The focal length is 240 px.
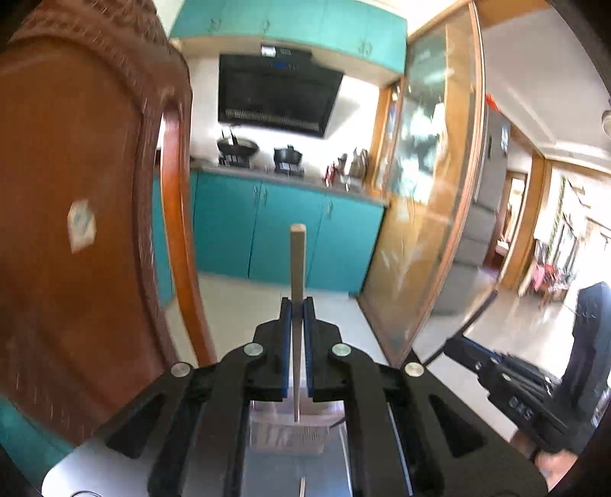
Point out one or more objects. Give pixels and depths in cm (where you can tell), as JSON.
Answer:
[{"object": "white slotted utensil basket", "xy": [290, 434], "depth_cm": 26.6}, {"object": "glass-panelled wooden partition", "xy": [428, 213]}, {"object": "pale wooden chopstick", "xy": [297, 260]}]

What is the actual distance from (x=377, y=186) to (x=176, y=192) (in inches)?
69.62

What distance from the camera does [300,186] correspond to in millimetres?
1464

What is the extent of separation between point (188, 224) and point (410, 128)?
1.59 m

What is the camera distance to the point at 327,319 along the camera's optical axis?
1.48 meters

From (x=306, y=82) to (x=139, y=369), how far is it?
5.931 ft

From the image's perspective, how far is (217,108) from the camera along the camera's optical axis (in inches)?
62.96

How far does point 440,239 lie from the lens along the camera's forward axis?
3.126 feet

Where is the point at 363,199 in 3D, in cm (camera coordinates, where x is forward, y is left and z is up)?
(151.5, -46.1, 31.7)

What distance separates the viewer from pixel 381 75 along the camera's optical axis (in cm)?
143.3

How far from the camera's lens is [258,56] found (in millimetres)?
1224

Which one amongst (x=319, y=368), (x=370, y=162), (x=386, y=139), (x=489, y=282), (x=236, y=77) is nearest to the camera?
(x=319, y=368)

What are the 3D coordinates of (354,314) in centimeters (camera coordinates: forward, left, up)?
(158.0, -41.7, -47.8)

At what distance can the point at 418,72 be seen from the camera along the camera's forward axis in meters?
1.15

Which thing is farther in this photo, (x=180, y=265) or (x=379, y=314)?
(x=379, y=314)

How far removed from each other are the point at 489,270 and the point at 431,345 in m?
3.57

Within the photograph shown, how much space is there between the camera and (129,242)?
160 millimetres

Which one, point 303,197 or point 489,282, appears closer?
point 303,197
